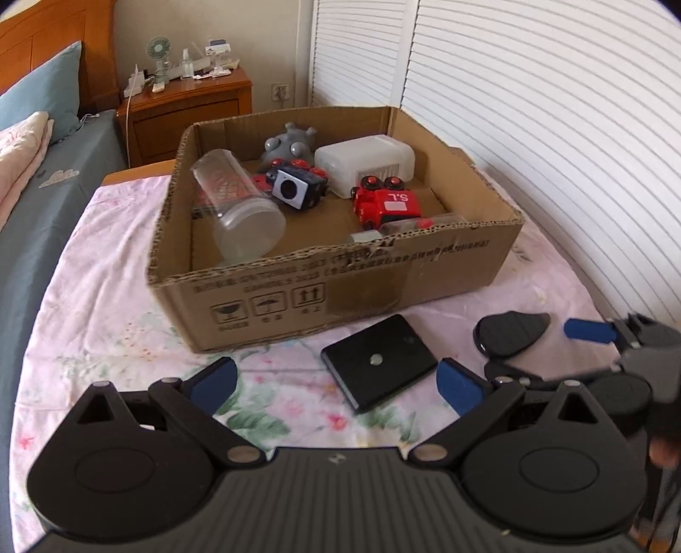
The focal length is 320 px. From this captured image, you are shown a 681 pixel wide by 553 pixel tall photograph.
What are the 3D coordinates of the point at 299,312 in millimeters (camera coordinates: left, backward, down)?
(24, -200, 17)

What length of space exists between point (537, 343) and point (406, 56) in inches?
27.89

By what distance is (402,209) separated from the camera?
0.252m

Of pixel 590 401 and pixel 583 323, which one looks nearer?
pixel 590 401

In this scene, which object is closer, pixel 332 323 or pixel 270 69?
pixel 332 323

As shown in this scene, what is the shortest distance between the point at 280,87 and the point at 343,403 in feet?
4.945

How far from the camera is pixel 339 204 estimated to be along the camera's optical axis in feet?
0.954

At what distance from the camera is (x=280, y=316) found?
197 mm

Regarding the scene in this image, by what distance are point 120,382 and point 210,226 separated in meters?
0.152

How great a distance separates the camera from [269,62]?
1.160 meters

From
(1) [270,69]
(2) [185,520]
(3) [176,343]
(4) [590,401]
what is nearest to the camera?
(2) [185,520]

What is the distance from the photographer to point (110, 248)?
0.871 ft

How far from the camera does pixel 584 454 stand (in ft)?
0.153

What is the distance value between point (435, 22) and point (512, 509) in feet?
2.510

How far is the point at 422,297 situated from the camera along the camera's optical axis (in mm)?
232

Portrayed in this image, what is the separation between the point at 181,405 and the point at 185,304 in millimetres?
96

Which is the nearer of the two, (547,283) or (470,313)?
(470,313)

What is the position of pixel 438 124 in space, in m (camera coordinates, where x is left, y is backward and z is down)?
(-0.223, -0.608, -0.353)

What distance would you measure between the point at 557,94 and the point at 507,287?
0.346 meters

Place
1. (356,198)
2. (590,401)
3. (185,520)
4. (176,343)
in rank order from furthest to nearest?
(356,198) → (176,343) → (590,401) → (185,520)

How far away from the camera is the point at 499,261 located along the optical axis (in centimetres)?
23.1

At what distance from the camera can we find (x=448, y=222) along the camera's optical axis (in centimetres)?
22.3

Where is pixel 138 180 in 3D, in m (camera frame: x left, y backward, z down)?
(0.260, -0.341, -0.138)
